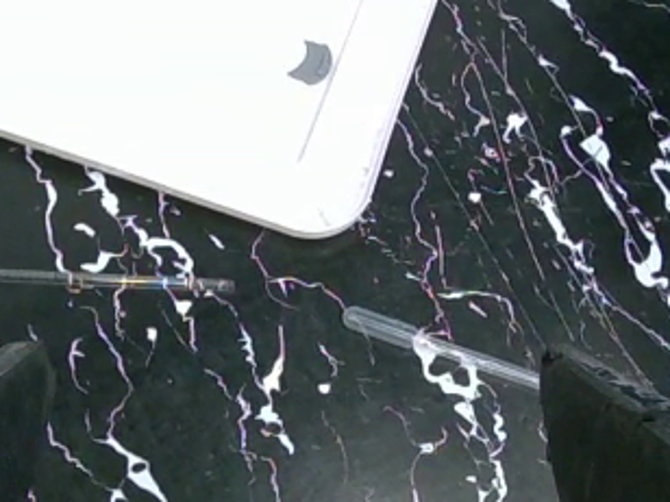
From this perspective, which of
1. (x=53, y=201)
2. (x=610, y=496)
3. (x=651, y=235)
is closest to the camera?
(x=610, y=496)

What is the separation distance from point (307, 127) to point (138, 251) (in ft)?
0.379

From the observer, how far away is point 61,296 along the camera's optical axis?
0.425m

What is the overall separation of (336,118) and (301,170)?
3.9cm

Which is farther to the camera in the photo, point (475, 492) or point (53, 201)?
point (53, 201)

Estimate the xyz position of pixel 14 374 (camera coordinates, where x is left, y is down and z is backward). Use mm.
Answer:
(50, 19, -129)

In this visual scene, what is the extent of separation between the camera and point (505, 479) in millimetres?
415

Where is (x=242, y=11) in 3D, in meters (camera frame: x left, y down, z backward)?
(0.054, -0.140, -0.496)

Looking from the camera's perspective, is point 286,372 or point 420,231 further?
point 420,231

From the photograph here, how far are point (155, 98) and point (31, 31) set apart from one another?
8.4 cm

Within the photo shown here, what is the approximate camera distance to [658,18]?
0.530 meters

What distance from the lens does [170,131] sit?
459mm

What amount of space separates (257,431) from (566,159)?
0.758 feet

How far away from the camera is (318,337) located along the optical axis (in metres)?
0.431

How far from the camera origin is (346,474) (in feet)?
1.337

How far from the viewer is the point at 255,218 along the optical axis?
17.29 inches

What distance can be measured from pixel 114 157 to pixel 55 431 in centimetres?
14.4

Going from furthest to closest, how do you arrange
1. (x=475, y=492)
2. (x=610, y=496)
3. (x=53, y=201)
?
(x=53, y=201)
(x=475, y=492)
(x=610, y=496)

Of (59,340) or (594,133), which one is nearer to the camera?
(59,340)

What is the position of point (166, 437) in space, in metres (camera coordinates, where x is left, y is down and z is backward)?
(0.081, 0.090, -0.405)

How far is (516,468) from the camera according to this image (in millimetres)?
417

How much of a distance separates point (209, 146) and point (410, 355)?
0.506ft

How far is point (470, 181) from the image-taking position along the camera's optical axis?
474 millimetres
